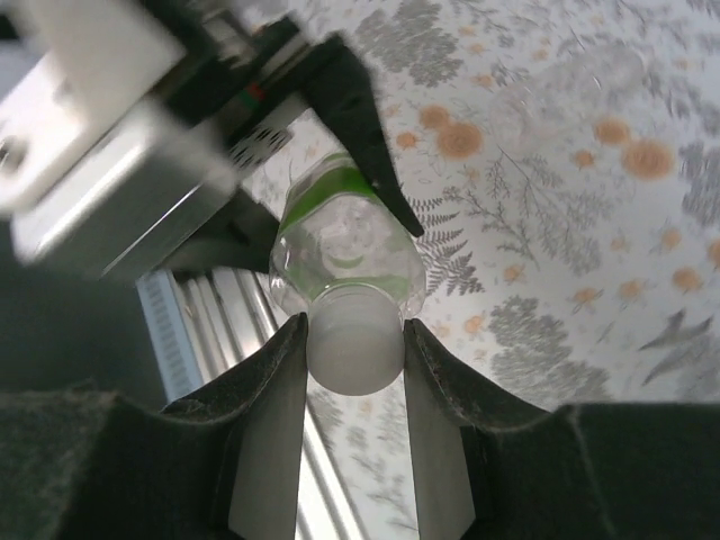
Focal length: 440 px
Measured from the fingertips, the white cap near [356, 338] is 1.5 cm away.
